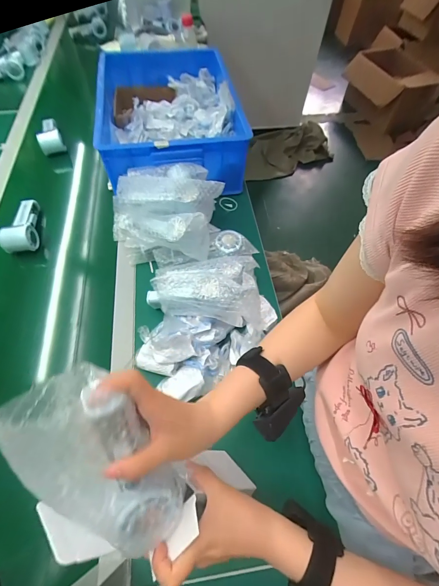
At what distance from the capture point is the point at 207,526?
0.273 meters

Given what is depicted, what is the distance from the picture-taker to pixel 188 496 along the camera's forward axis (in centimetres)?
28.3

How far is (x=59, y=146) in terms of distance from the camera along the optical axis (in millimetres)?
804

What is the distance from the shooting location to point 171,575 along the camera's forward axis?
9.56 inches

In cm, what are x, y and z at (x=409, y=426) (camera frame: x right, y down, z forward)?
(12.1, 8.5, 18.6)

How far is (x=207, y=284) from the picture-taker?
52.9 centimetres

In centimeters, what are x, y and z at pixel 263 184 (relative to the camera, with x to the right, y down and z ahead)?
(30.1, -74.9, 200.5)

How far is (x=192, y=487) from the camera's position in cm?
29.0

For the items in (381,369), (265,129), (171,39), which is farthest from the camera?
(265,129)

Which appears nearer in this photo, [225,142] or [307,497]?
[307,497]

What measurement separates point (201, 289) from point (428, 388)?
0.379m

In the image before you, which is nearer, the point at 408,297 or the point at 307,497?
the point at 408,297

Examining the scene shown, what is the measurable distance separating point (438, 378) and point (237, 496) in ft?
0.756

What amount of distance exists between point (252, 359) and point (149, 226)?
1.269 feet

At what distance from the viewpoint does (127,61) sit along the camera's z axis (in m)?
0.828

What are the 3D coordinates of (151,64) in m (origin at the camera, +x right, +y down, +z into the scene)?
(-0.200, -0.670, 0.853)

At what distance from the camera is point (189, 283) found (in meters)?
0.523

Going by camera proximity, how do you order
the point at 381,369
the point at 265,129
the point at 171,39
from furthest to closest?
the point at 265,129, the point at 171,39, the point at 381,369

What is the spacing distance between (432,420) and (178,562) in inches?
9.37

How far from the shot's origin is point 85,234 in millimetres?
1390

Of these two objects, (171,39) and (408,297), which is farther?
(171,39)

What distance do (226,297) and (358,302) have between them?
0.810ft

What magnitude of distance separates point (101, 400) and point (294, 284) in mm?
1214
